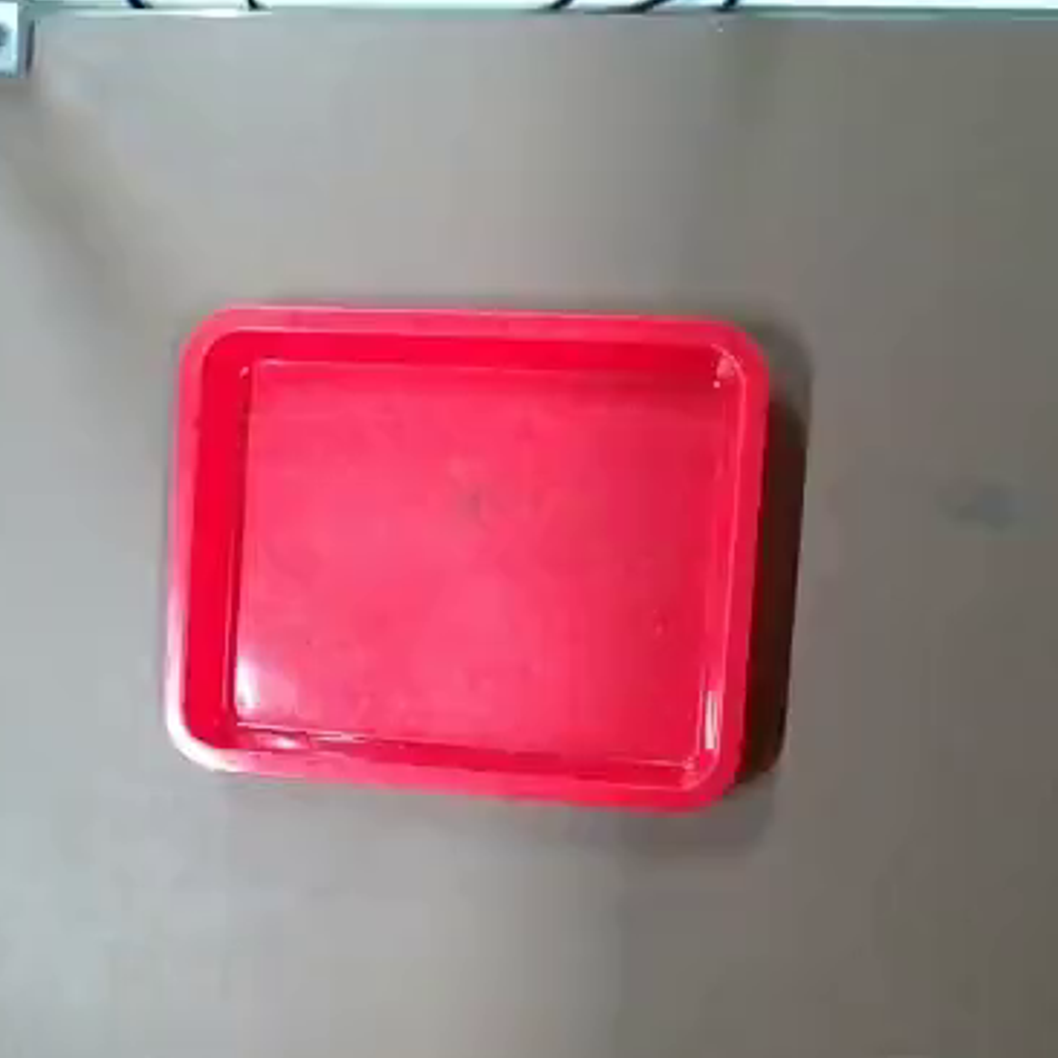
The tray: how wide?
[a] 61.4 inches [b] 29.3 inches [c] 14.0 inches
[c] 14.0 inches
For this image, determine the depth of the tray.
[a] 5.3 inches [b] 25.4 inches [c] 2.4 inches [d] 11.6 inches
[b] 25.4 inches
